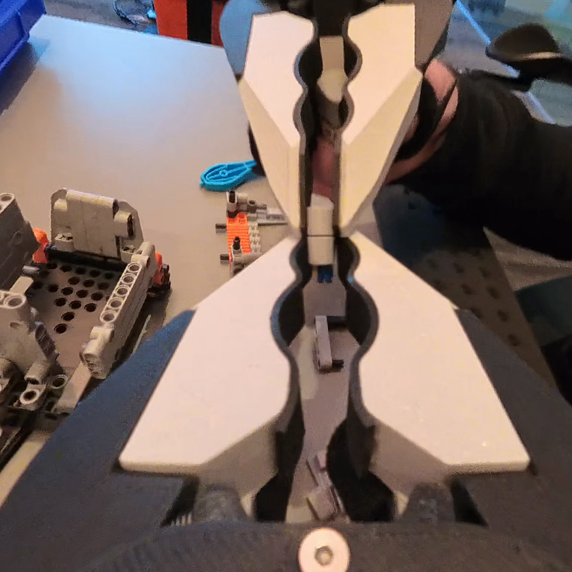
depth of the point at (128, 136) ... 382 mm
farther from camera (the point at (78, 377) vs the point at (100, 521)) ... the point at (78, 377)
distance from the point at (164, 319) to the point at (128, 136) ... 202 mm
the point at (100, 521) ↔ the point at (493, 121) distance ... 304 mm
nearer item, the point at (77, 319) vs the point at (164, 319) ... the point at (77, 319)
camera depth of the point at (503, 114) ... 270 mm
